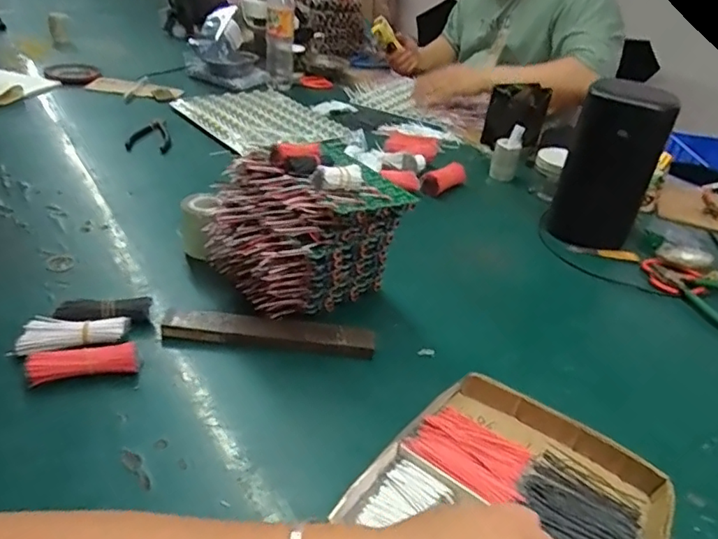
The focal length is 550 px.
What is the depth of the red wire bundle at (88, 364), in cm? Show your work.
Edge pixels: (24, 371), (138, 356)
True span ≈ 10.2 cm
Span in pixels = sqrt((138 - 24)^2 + (371 - 356)^2) = 115 px
Distance from the camera = focal length * true span / span in pixels = 550 * 10.2 / 115 = 48.8 cm
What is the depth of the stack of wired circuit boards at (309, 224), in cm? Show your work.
Edge pixels: (214, 202), (417, 202)
True span ≈ 21.5 cm
Span in pixels = 417 - 214 = 203 px
Distance from the camera = focal length * true span / span in pixels = 550 * 21.5 / 203 = 58.3 cm
